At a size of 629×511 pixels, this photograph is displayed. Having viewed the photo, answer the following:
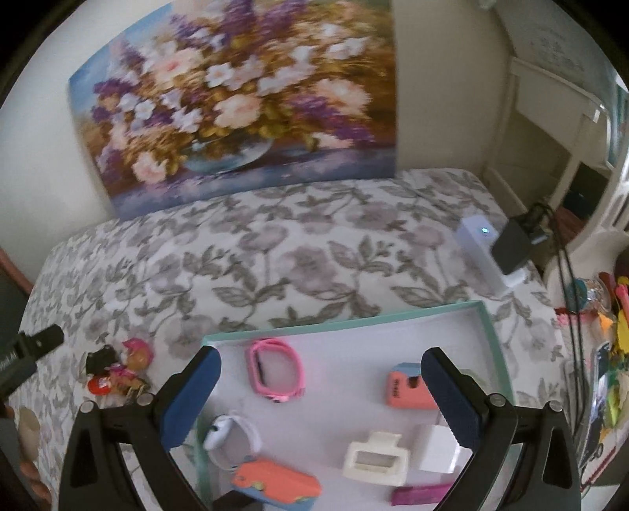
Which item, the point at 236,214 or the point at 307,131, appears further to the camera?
the point at 236,214

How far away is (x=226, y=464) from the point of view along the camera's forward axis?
15.9cm

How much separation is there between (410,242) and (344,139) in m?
0.191

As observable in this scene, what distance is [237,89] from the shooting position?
0.864 feet

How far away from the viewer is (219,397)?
0.209 metres

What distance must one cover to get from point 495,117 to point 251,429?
0.655m

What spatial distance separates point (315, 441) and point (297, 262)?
20.3cm

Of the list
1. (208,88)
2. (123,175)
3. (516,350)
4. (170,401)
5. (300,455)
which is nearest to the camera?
(170,401)

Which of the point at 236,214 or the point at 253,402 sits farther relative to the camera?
the point at 236,214

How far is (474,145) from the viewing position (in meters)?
0.386

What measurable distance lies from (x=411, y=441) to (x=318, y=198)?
0.345 meters

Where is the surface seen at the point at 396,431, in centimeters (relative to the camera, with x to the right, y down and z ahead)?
(7.1, 14.1, 17.9)

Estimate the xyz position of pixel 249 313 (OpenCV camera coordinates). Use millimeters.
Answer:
(-78, 42, 262)

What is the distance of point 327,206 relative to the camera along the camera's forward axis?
0.350 metres

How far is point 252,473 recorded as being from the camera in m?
0.138

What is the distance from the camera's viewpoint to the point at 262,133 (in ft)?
1.058

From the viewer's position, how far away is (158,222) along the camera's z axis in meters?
0.384

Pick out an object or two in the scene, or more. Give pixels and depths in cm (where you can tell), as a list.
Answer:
- white band [232, 436]
- pink band [274, 371]
- teal-rimmed tray [494, 338]: 19.2 cm
- coral case [409, 388]: 18.4 cm
